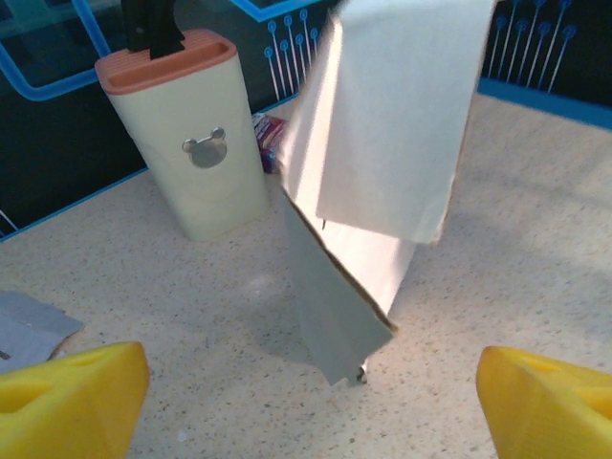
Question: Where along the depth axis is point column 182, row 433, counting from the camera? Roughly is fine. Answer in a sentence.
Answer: In this image, the depth of point column 182, row 433 is roughly 12 inches.

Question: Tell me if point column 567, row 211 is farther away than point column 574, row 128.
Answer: no

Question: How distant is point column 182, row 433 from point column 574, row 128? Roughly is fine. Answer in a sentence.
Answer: The segment joining point column 574, row 128 and point column 182, row 433 has a length of 24 inches.

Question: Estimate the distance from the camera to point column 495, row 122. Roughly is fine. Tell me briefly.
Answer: The depth at point column 495, row 122 is 22 inches.

